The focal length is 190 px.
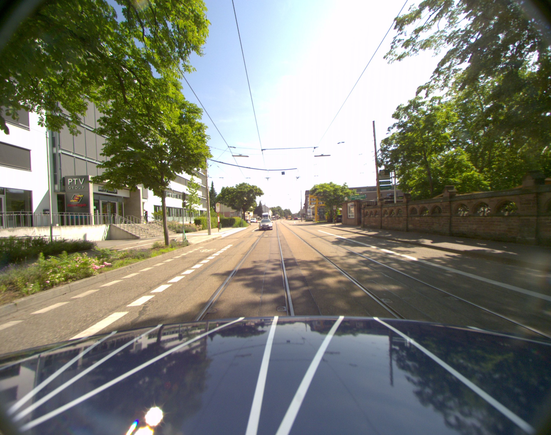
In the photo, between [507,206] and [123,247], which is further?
[123,247]

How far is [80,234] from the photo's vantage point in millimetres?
13860

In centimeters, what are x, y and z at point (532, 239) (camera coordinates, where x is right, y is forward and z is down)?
(962, 727, 73)

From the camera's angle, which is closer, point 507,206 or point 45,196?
point 507,206

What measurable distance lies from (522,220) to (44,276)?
611 inches

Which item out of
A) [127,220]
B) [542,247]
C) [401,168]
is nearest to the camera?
[542,247]

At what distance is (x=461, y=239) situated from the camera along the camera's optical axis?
33.2 feet

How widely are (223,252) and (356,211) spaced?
70.4ft

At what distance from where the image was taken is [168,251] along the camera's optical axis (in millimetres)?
10211

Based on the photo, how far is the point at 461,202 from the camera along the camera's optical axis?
1015cm

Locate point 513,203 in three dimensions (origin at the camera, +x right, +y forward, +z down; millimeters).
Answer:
(9728, 7954, -657)

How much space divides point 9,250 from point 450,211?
830 inches

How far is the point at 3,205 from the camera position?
15.6m

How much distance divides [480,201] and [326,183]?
31735 mm

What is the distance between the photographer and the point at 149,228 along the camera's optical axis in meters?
20.0

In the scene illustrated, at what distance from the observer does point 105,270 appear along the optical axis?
269 inches

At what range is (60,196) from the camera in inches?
655

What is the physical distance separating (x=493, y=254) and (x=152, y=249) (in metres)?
15.2

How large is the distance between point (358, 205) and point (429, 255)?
18113 mm

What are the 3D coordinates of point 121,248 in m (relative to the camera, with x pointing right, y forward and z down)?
(-9.69, 12.06, 1.81)

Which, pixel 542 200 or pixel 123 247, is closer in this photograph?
pixel 542 200

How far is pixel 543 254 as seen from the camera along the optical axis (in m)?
6.50

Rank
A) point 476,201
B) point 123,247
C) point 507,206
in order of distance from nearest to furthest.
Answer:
1. point 507,206
2. point 476,201
3. point 123,247
